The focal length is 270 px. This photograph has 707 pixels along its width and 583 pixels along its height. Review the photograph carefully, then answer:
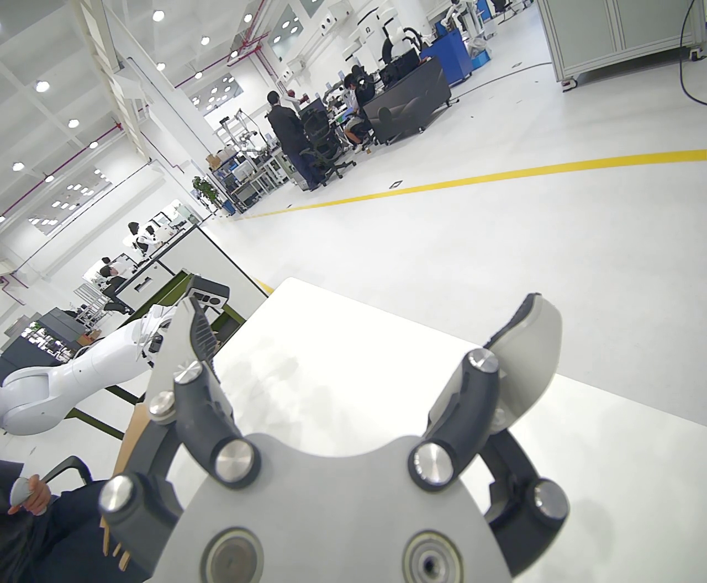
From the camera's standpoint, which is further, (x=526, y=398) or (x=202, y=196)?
(x=202, y=196)

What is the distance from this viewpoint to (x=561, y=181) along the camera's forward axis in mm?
1402

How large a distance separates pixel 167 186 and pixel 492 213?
7.026 meters

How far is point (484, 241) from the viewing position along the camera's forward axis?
141.8 centimetres

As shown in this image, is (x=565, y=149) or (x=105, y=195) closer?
(x=565, y=149)

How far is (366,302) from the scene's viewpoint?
63.53 inches

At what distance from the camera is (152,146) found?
565.8 centimetres

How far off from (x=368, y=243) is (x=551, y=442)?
1935 mm

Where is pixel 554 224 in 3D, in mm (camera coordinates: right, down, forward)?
(993, -252, 1219)

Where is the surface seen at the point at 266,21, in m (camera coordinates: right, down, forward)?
(-1.874, -5.833, 5.642)

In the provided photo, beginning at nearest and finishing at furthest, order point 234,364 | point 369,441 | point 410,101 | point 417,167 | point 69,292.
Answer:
point 369,441, point 234,364, point 417,167, point 410,101, point 69,292

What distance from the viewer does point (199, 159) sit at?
5078 millimetres

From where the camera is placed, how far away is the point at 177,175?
584.5cm

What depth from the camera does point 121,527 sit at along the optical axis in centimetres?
5.1

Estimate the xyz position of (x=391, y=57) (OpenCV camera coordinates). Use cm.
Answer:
(49.1, -249.0, 287.0)

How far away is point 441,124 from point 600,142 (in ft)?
7.425

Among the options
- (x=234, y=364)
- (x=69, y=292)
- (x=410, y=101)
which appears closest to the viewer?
(x=234, y=364)

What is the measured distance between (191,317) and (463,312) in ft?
4.013

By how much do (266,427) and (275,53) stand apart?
8.096 metres

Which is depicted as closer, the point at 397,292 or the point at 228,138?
the point at 397,292

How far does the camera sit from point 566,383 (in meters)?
0.265

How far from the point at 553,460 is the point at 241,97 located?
7.652m

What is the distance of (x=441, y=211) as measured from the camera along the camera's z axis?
1874 mm
